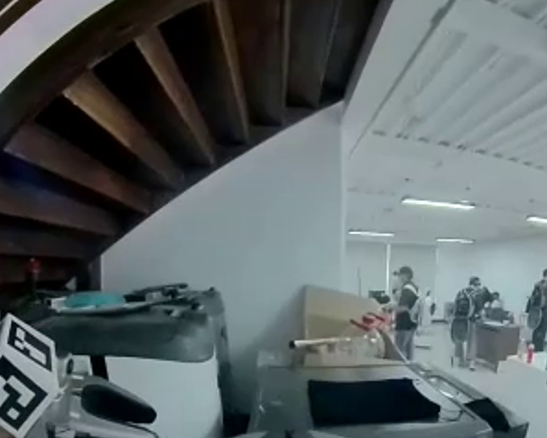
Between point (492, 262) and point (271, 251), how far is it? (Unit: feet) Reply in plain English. Straight line: 14.4ft.
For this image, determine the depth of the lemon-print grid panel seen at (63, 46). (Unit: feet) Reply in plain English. I can't answer that: there isn't a lemon-print grid panel in the photo.
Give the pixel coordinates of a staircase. (135, 74)
